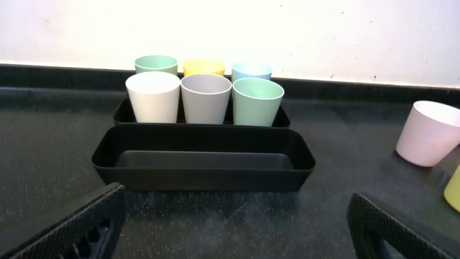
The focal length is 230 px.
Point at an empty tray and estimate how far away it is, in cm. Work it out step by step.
Location: (205, 180)
Endpoints: (93, 156), (313, 158)
Size in pixels = sqrt((313 - 93)**2 + (158 - 156)**2) = 220 px
Actual size ~ 27.2 cm
Depth = focal length * actual size / size in pixels = 230 * 27.2 / 220 = 28.4 cm
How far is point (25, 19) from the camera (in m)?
0.412
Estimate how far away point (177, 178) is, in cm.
27.1
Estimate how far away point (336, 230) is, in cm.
26.4
